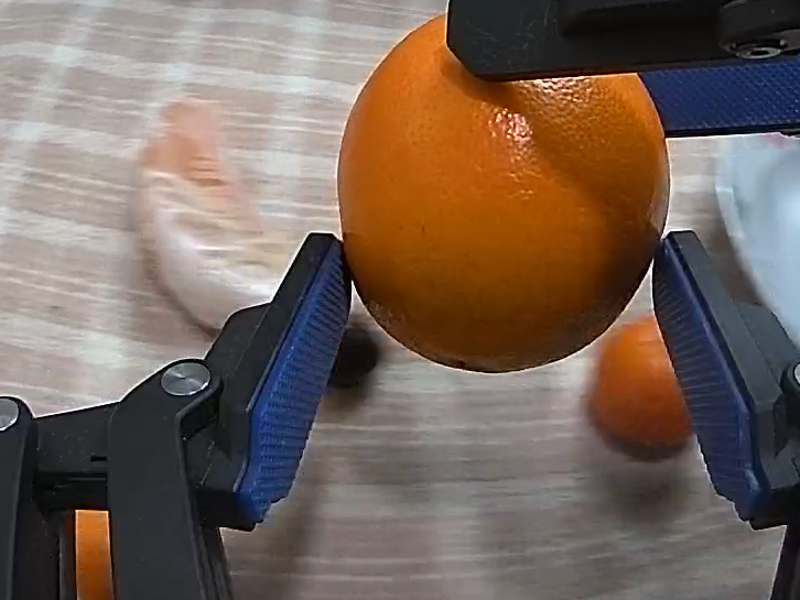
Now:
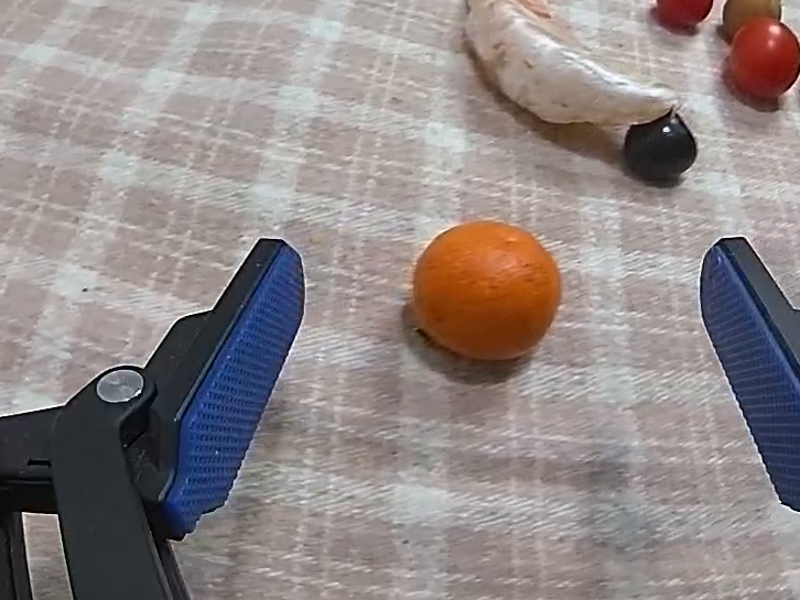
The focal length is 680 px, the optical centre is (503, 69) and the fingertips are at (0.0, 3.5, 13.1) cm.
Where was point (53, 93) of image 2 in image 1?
out of view
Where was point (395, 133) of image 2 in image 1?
[50, 351]
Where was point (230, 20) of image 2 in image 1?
out of view
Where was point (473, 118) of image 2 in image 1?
[136, 321]
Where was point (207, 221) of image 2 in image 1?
out of view
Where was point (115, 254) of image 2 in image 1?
out of view
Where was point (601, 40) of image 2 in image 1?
[294, 194]
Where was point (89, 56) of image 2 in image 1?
out of view
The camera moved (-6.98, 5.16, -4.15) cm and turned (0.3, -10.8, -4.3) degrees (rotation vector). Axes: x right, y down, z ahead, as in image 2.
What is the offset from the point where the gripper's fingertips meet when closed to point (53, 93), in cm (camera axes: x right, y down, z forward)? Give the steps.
Same point in image 1: out of view, so can't triangulate
Depth by eye ~ 18.9 cm
Right of the camera ~ -14.9 cm
Down from the camera ~ 0.8 cm
Offset = (right, down, depth) - fingertips = (-14.9, 0.8, 18.9) - (0.0, 3.5, 13.1) = (-14.9, -2.7, 5.8) cm
Between the fingers? no
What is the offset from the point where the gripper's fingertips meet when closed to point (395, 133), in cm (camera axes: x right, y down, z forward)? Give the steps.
Same point in image 1: (50, 351)
Lens distortion: too large to triangulate
Depth by eye ~ 21.1 cm
Right of the camera = (x - centre x) * depth / focal length = (395 - 503) * 21.1 / 680 = -3.4 cm
Down from the camera = (y - centre y) * depth / focal length = (133 - 69) * 21.1 / 680 = 2.0 cm
Offset = (right, down, depth) - fingertips = (-3.4, 2.0, 21.1) - (0.0, 3.5, 13.1) = (-3.4, -1.5, 8.0) cm
Between the fingers? no
